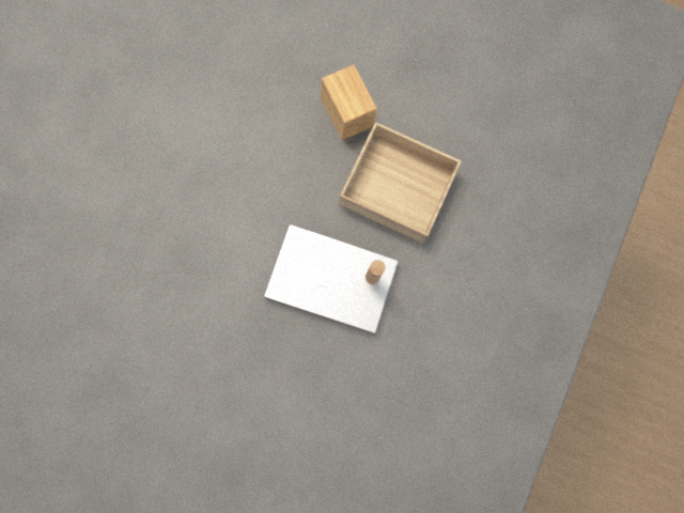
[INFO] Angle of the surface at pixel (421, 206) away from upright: 90°
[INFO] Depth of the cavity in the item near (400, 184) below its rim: 2.8 cm
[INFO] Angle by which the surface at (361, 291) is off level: 0°
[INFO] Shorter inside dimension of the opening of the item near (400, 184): 7.4 cm
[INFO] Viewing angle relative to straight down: 12°
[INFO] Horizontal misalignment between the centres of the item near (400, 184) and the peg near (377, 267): 9.1 cm
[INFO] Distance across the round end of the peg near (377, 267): 1.4 cm
